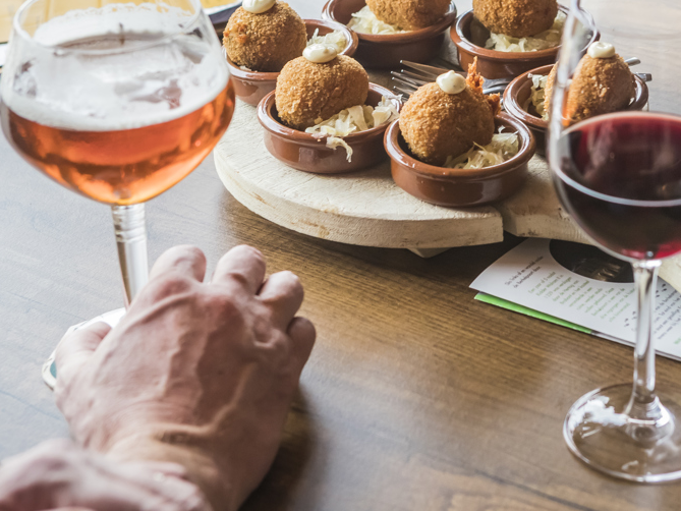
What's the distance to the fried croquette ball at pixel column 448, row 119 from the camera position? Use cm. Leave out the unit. 86.8
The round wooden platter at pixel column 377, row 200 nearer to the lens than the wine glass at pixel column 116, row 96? No.
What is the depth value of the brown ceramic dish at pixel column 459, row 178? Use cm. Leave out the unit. 86.7
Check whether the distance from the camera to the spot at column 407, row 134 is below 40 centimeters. No.
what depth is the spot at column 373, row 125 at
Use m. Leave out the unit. 0.931
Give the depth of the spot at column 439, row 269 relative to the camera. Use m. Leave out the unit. 0.869
